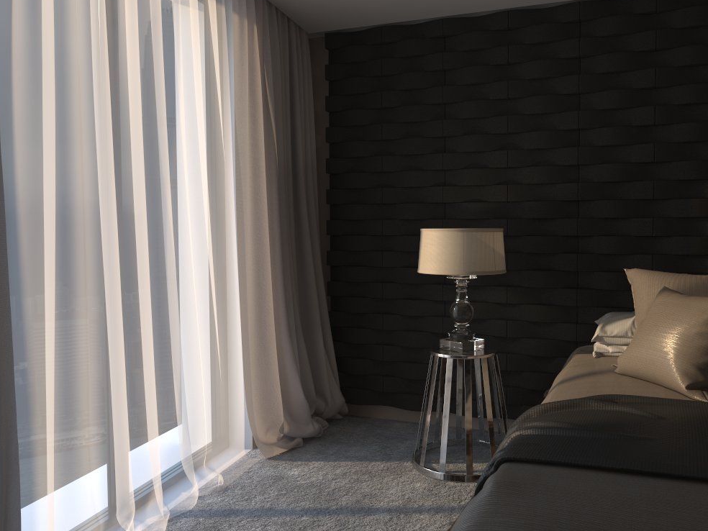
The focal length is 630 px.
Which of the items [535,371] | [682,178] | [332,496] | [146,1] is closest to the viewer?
[146,1]

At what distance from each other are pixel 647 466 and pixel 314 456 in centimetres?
219

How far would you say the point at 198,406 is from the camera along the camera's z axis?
9.79 ft

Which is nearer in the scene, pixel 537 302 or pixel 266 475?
pixel 266 475

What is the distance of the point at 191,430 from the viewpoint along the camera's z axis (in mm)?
2984

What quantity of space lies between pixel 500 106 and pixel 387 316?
146 cm

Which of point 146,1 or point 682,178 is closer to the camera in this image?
point 146,1

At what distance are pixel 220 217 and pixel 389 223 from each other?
1.17 m

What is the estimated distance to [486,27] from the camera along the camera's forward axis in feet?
11.9

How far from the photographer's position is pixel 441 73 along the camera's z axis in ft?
12.4

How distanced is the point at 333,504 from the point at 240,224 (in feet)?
4.72

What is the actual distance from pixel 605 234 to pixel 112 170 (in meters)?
2.49

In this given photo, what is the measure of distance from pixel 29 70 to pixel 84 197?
0.44 m

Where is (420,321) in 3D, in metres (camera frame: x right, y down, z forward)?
(0.42, 0.35, 3.93)

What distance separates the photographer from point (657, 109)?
322 centimetres

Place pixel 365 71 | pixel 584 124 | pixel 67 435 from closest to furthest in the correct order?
pixel 67 435 → pixel 584 124 → pixel 365 71

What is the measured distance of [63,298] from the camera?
7.32 feet

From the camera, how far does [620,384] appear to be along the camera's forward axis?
2436 mm

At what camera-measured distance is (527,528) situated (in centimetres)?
153

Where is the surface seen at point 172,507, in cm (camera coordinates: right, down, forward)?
(-79, 106, 287)

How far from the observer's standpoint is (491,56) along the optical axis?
3627mm

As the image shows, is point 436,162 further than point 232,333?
Yes

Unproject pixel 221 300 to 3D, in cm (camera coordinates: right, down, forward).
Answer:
(-65, 17, 324)
